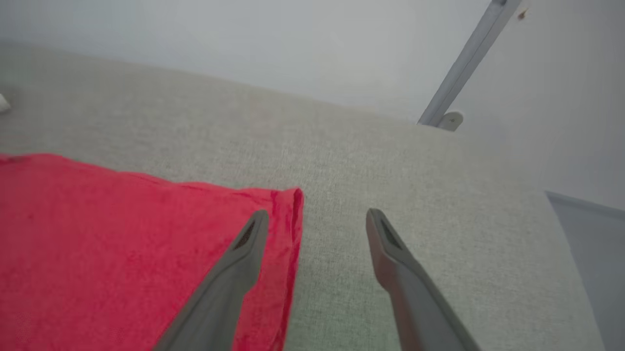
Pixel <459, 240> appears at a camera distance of 21 centimetres.
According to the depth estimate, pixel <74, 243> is 16 centimetres from the camera.
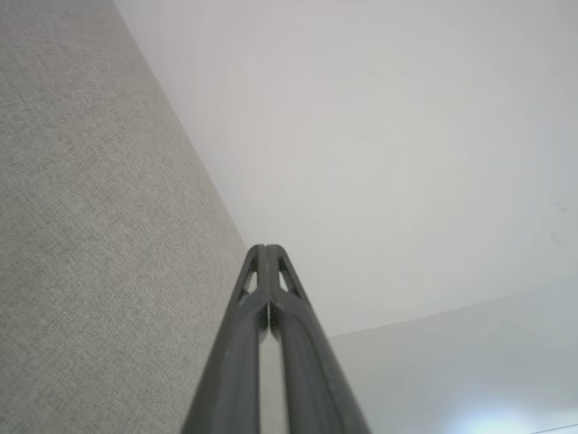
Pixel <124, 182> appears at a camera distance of 24 centimetres.
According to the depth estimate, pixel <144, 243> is 24 centimetres from the camera.
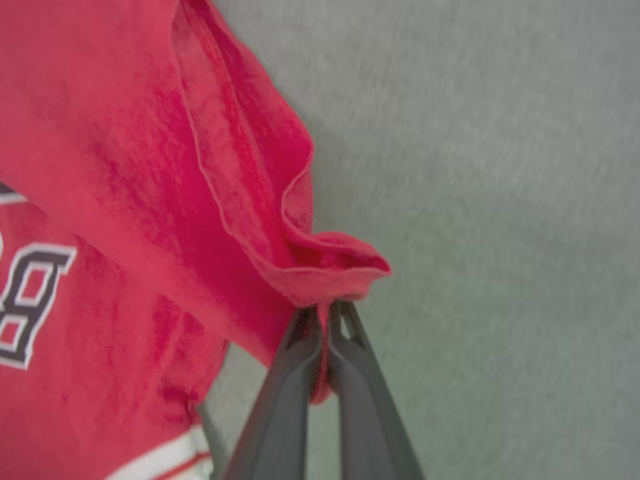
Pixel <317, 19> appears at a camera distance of 17 centimetres.
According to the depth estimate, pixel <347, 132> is 17 centimetres from the camera.
